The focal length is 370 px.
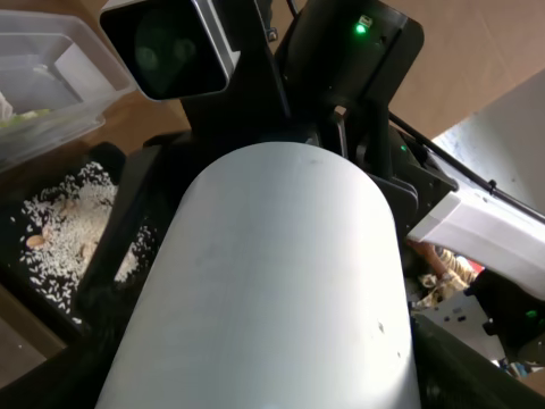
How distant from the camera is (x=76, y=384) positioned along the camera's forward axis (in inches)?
2.66

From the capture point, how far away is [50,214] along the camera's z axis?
0.442m

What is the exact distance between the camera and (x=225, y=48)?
14.0 cm

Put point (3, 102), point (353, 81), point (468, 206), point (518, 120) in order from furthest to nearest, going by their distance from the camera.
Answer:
point (518, 120)
point (3, 102)
point (468, 206)
point (353, 81)

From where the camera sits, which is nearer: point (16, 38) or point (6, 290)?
point (6, 290)

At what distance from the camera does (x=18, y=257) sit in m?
0.381

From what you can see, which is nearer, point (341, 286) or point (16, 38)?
point (341, 286)

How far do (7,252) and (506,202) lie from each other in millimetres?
477

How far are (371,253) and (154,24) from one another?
0.367 ft

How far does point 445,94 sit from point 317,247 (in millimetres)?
911

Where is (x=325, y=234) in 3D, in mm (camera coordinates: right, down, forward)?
(11, 6, 77)

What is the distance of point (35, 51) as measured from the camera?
0.529 meters

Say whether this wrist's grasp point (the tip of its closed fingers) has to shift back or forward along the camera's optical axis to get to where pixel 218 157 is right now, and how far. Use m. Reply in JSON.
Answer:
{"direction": "forward", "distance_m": 0.069}

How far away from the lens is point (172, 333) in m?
0.062

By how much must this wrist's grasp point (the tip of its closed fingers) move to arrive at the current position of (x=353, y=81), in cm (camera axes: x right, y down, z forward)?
(5.0, -10.5, 11.8)

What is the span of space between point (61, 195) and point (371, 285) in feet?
1.614

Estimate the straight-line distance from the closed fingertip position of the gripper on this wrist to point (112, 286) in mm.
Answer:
61

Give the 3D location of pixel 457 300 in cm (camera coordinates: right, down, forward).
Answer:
(20.2, 10.5, 40.6)

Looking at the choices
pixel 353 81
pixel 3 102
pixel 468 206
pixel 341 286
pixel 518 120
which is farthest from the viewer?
pixel 518 120

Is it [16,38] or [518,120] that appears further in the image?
[518,120]

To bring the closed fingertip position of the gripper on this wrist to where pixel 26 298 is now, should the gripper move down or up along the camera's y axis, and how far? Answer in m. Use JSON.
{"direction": "down", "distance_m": 0.058}

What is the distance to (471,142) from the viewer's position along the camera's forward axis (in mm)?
3412

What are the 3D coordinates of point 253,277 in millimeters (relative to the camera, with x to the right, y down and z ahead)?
(-3, 13, 66)

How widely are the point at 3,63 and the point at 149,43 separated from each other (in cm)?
49.2

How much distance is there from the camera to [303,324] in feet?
0.201

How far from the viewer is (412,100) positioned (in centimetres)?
86.6

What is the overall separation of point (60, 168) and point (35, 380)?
50.3cm
